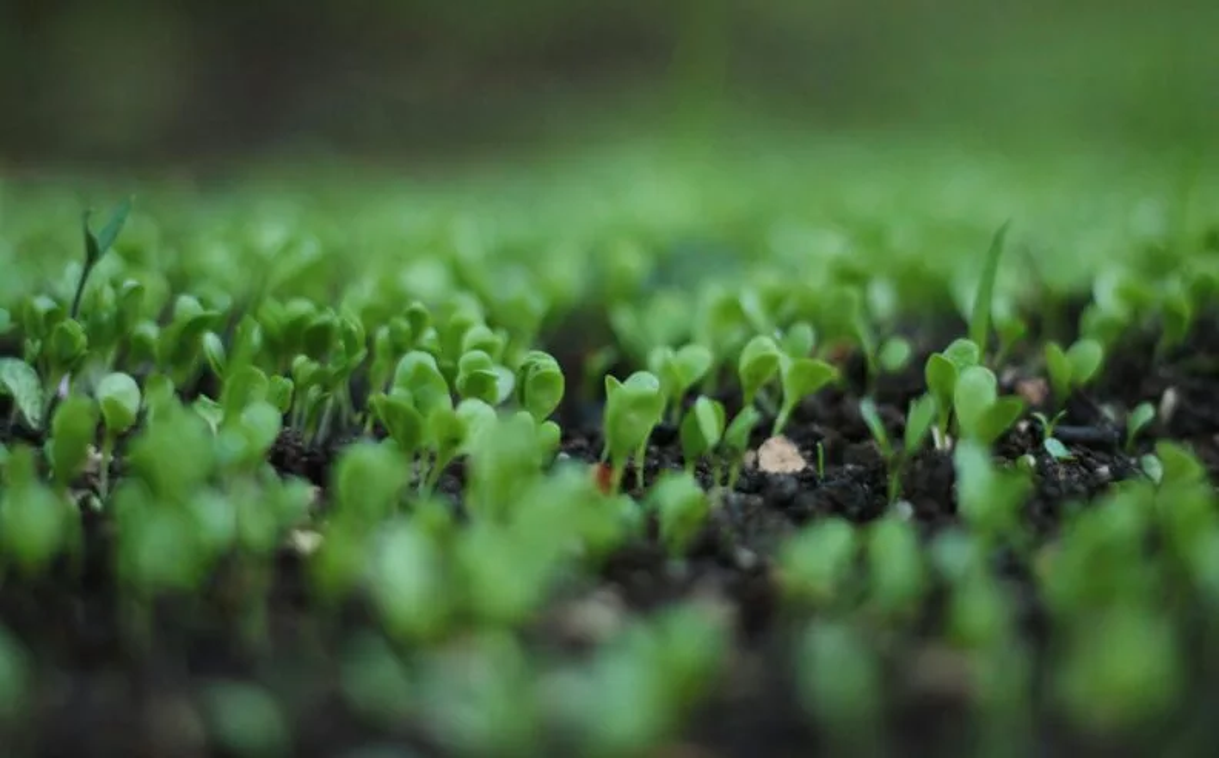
(1) How wide does the hand have to open to take the small green leaf at pixel (679, 509)?
Solution: approx. 0.8 cm
(2) what depth is the green sprout at pixel (987, 290) at
Solution: approx. 36.0 cm
(3) At what distance from the camera does the small green leaf at pixel (679, 509) appear?
Solution: approx. 29.3 cm
